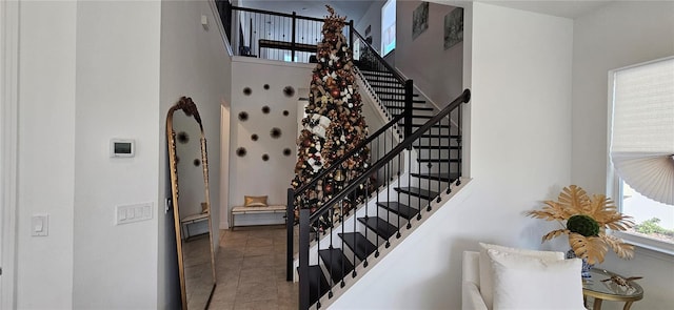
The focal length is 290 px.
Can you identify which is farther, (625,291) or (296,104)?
(296,104)

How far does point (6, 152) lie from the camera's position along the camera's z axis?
1.59 metres

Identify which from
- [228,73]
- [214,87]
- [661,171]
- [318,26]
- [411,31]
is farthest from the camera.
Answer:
[318,26]

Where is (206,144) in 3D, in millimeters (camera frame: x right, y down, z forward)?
(-1479, -120, 3316)

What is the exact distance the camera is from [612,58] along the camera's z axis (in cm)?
232

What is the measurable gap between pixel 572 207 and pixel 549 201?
0.80 ft

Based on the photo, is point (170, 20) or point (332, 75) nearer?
point (170, 20)

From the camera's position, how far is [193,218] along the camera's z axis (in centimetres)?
248

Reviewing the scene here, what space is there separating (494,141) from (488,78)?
0.53 m

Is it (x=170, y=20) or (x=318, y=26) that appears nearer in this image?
(x=170, y=20)

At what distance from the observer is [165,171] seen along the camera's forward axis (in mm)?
2033

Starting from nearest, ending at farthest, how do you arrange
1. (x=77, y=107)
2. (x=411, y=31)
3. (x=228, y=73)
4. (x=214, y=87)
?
(x=77, y=107) < (x=214, y=87) < (x=228, y=73) < (x=411, y=31)

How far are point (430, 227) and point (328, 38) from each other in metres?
2.80

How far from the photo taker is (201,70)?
10.0 feet

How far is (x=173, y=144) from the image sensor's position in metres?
2.06

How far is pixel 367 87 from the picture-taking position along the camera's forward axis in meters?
5.14

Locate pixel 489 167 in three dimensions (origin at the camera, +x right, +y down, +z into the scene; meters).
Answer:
(1.28, 0.11, 2.45)

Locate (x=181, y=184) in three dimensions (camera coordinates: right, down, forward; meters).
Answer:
(-1.23, 0.23, 2.30)

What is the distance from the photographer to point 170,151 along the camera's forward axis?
80.0 inches

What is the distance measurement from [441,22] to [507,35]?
9.57 ft

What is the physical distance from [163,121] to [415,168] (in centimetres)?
282

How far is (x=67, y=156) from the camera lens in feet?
5.51

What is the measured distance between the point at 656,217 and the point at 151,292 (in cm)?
353
